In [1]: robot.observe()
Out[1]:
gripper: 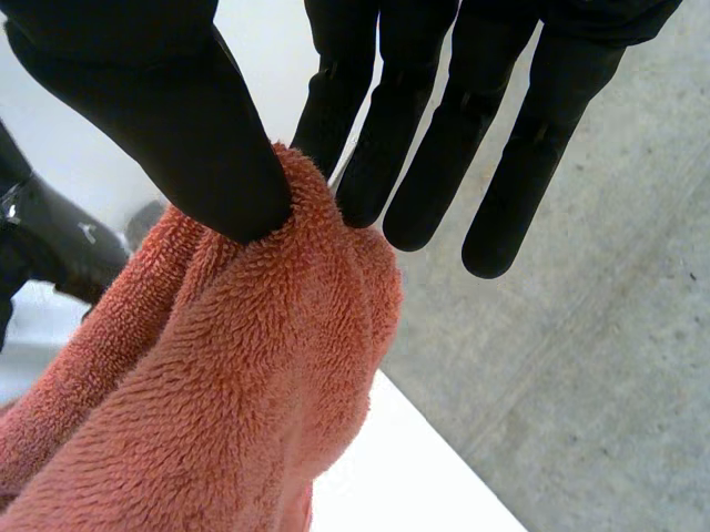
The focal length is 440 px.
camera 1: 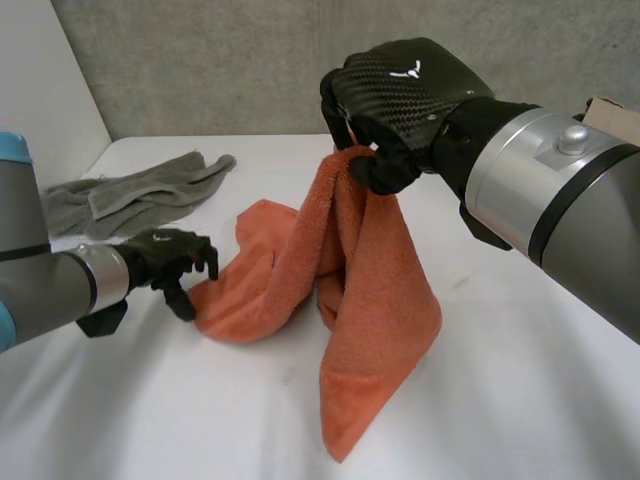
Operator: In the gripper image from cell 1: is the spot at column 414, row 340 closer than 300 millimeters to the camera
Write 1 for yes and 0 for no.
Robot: 0
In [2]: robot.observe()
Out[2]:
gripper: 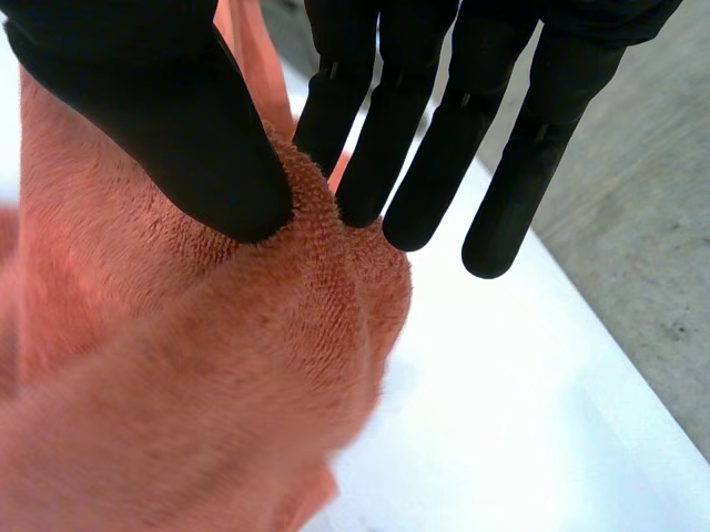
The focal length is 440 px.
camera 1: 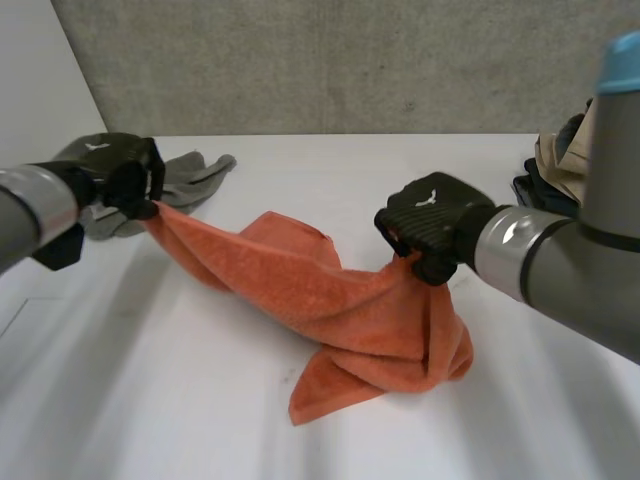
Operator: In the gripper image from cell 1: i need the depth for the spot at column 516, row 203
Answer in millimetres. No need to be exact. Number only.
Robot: 118
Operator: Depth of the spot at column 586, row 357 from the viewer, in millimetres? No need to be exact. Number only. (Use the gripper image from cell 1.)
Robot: 634
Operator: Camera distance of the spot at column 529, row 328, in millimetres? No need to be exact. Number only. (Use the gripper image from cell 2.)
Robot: 506
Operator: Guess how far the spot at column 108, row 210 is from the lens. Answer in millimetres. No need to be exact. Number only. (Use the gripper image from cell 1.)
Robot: 700
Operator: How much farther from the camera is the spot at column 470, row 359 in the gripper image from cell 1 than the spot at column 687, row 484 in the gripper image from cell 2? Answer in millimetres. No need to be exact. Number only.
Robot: 254
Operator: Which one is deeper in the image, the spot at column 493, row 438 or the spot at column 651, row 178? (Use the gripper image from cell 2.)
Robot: spot at column 651, row 178
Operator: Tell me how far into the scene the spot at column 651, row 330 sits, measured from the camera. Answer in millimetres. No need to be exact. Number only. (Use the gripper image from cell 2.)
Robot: 597
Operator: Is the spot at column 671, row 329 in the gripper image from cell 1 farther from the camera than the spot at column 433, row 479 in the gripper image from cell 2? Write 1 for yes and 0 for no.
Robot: 1
